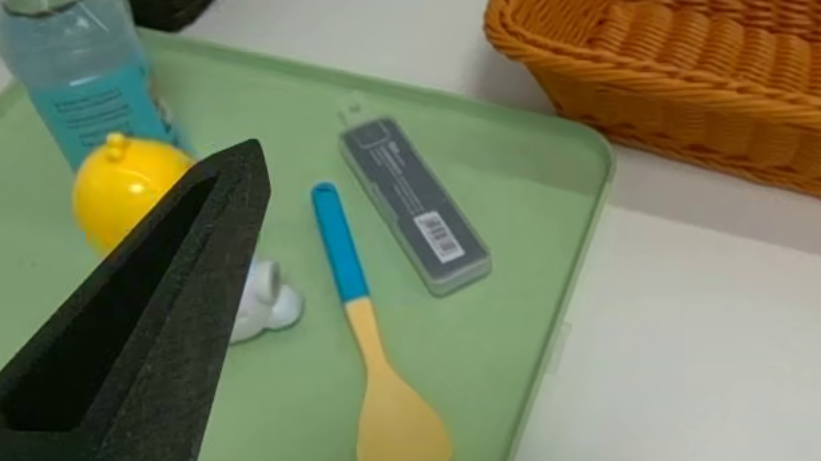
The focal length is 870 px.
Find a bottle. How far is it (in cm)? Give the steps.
Position in the image: (70, 47)
Opposite edges: (5, 62), (130, 13)
Span in pixels = sqrt((130 - 5)**2 + (62 - 13)**2) = 134 px
Real span ~ 5.8 cm
Depth = focal length * real span / span in pixels = 870 * 5.8 / 134 = 37.7 cm
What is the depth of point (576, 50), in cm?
43.5
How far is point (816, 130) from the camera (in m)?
0.411
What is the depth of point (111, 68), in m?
0.405
